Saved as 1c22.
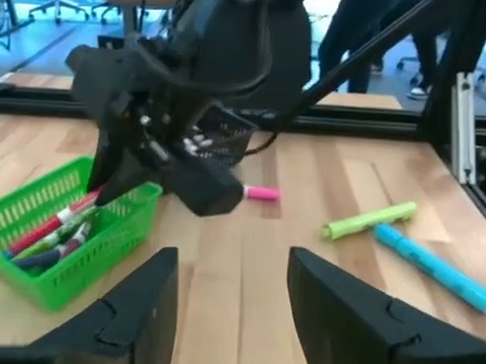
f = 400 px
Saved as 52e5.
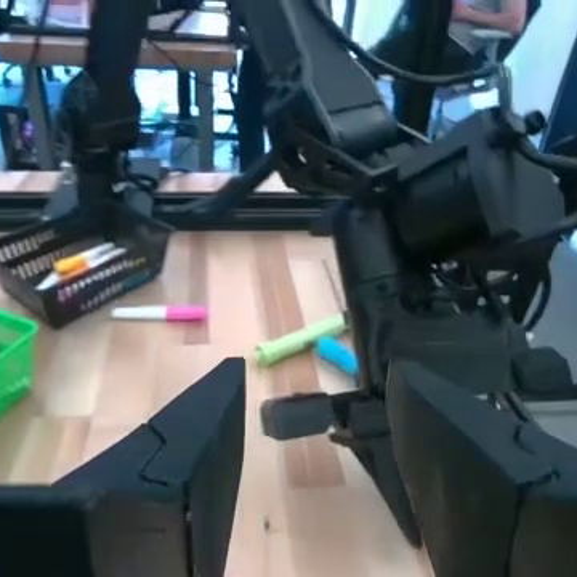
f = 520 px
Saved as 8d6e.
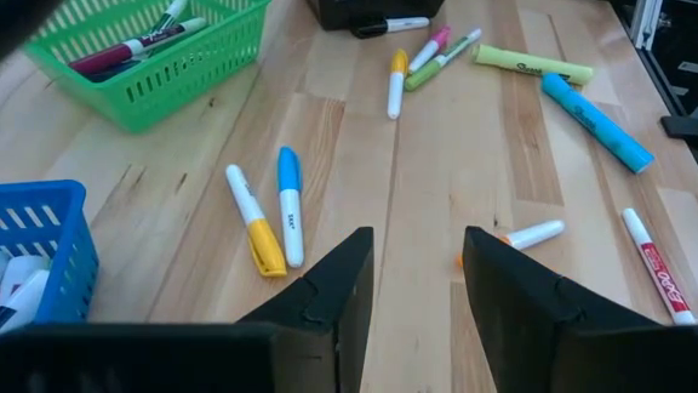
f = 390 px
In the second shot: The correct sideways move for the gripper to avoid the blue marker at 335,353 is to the left.
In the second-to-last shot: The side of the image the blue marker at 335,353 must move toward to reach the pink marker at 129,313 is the left.
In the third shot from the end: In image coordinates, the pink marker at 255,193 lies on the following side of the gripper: right.
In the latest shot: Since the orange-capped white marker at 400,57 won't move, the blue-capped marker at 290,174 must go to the right in the image to meet it.
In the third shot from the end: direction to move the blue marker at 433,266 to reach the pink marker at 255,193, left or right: left
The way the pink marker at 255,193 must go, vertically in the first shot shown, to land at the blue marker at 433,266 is down.
